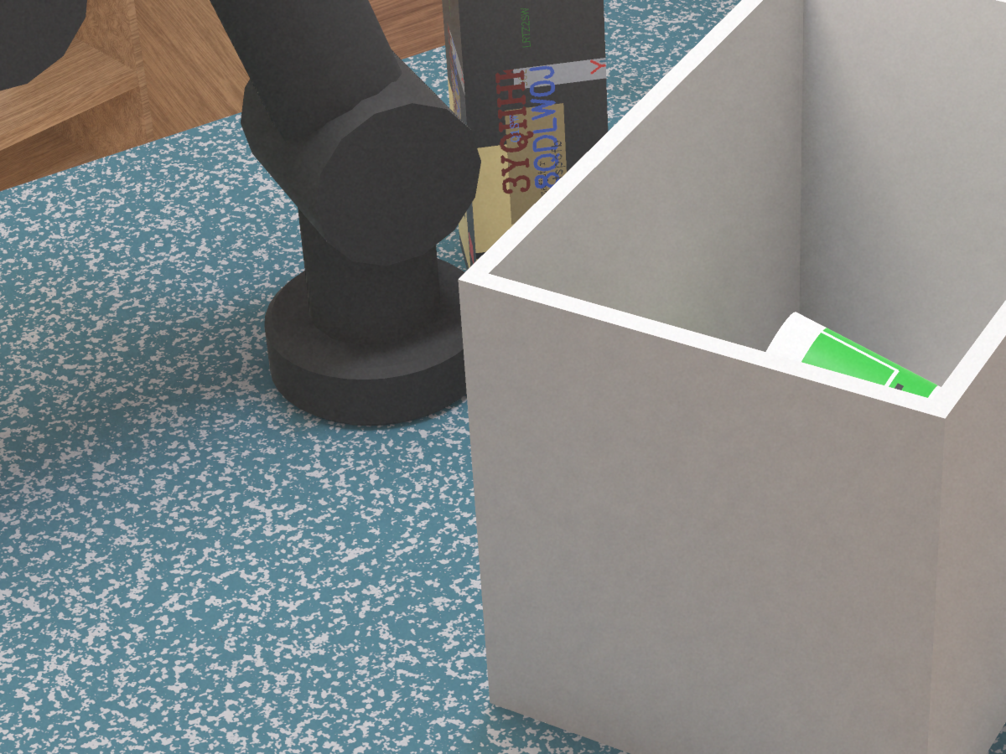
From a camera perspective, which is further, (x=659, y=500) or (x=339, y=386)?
(x=339, y=386)

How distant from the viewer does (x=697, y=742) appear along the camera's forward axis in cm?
112.8

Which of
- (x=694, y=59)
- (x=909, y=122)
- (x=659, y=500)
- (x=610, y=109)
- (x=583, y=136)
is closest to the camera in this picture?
(x=659, y=500)

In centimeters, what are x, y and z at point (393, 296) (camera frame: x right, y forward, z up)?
(-5.3, 132.9, 3.9)

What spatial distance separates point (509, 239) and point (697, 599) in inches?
6.29

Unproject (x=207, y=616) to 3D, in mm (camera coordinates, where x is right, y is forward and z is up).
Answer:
(-133, 1239, -108)

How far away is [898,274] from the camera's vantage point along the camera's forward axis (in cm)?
131.9

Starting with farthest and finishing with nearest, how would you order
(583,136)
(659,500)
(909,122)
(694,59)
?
(583,136) → (909,122) → (694,59) → (659,500)

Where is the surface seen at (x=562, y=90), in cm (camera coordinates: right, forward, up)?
(2.9, 134.3, 14.0)

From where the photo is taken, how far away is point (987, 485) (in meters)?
1.037

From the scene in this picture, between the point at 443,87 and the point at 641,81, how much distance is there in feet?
0.381

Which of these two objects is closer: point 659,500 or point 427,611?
point 659,500

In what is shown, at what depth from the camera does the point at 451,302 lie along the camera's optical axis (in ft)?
4.490

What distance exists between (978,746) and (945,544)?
0.153 meters

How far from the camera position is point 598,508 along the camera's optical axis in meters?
1.083

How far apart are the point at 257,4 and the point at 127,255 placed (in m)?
0.300

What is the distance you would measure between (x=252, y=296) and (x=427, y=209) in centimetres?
18.3

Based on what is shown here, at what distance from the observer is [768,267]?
4.303 feet

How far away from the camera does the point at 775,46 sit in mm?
1247

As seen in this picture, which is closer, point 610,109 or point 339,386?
point 339,386

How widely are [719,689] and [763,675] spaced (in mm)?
25

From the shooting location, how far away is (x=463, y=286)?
3.459 ft

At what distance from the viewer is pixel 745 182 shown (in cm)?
125.8
